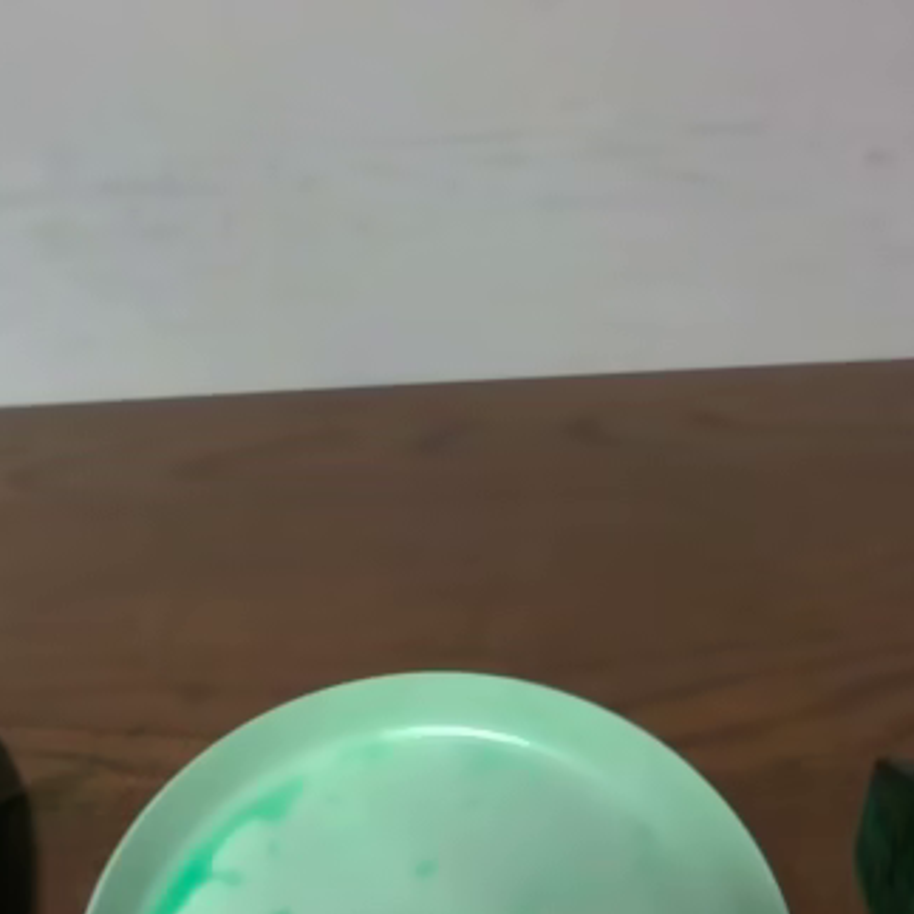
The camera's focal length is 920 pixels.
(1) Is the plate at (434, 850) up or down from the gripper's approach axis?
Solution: down
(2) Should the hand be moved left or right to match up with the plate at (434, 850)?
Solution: right
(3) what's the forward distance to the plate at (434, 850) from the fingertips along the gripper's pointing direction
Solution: 14.0 centimeters
